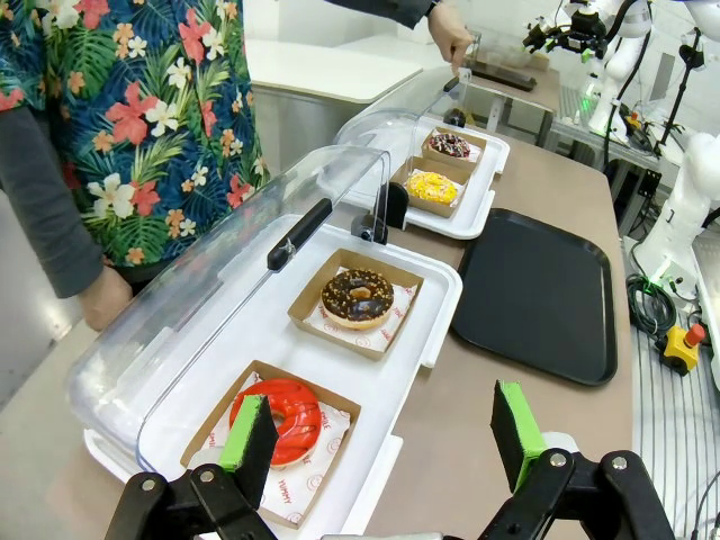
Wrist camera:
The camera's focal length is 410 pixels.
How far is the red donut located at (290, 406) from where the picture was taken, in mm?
The depth is 387 mm.

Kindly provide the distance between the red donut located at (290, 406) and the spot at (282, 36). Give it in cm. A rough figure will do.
It comes to 198 cm.

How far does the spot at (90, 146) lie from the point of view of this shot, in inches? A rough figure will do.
Roughly 16 in.

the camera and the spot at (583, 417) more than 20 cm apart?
yes

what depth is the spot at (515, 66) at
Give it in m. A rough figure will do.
The camera is 1.80 m from the spot at (515, 66).

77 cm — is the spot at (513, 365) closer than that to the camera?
yes

